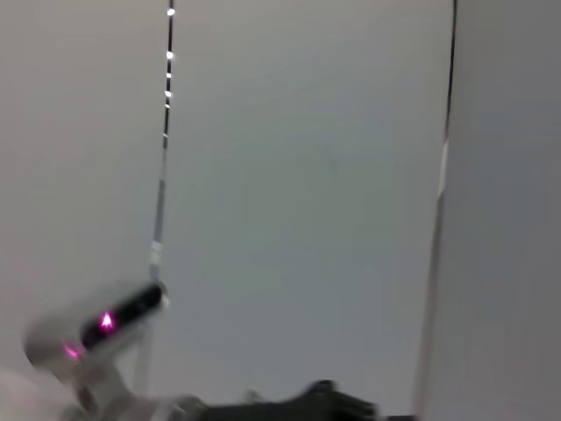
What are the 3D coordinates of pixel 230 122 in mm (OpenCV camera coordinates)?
(-74, -120, 709)

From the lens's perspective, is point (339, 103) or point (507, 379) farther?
point (339, 103)

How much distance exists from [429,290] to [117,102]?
49.8 centimetres

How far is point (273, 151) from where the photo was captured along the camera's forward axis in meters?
0.719

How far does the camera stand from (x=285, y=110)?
0.718m

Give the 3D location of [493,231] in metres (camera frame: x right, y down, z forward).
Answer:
(0.245, 0.022, 0.631)

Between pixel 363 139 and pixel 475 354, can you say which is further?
pixel 363 139

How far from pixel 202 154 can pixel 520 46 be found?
0.405 m

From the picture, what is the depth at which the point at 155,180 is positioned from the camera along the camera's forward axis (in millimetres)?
702

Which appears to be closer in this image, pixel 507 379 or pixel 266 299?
pixel 507 379

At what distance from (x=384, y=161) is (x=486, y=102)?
15.1cm

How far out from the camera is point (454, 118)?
2.403 ft

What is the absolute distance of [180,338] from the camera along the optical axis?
71.7 centimetres

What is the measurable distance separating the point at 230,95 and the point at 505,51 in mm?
343

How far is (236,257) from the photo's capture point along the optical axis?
0.721 metres

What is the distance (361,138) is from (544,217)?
269 mm

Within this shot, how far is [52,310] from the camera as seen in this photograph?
2.272ft

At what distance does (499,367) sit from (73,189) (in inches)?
22.04

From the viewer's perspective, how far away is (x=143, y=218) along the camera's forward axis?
702 mm

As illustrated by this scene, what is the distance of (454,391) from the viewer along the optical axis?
0.694m

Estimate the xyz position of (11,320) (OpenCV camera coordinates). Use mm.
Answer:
(-352, 139, 687)
